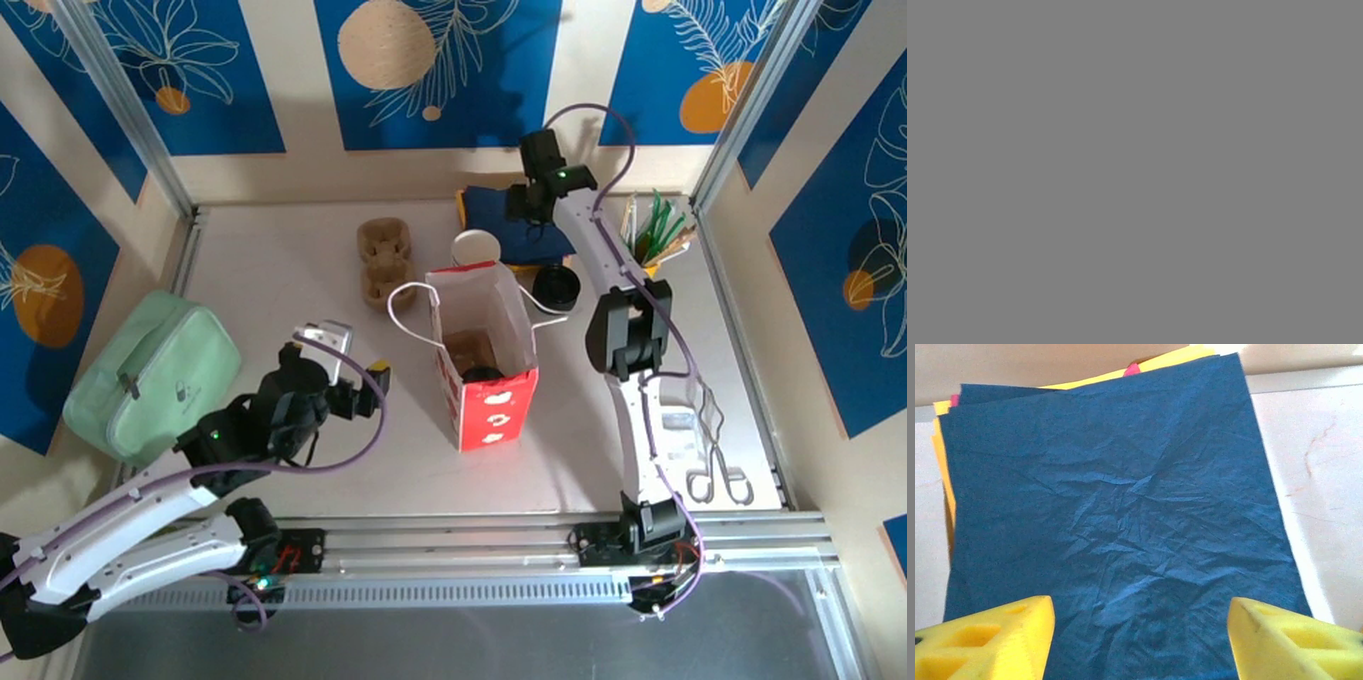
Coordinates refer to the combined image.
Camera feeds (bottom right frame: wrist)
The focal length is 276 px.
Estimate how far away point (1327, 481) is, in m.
0.237
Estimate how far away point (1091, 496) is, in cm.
17.7
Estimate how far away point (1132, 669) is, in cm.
15.9
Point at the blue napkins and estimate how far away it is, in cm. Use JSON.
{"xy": [1119, 520], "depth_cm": 17.5}
